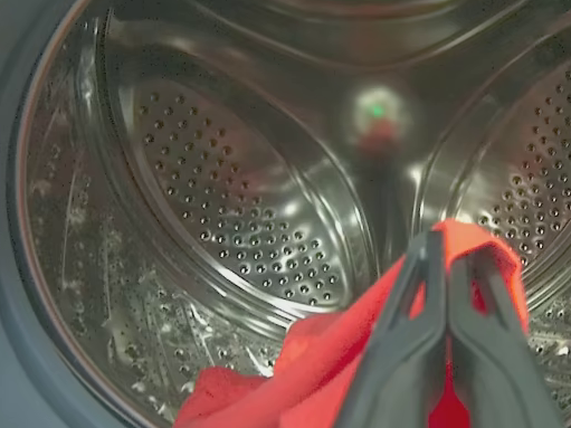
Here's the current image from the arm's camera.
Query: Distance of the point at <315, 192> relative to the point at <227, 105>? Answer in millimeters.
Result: 108mm
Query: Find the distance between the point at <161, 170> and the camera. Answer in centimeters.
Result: 50.9cm
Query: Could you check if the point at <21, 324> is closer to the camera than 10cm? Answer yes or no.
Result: no
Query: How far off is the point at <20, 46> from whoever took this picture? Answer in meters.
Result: 0.188m
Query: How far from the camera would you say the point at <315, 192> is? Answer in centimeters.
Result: 51.7cm
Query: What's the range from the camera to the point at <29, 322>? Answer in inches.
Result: 10.7in
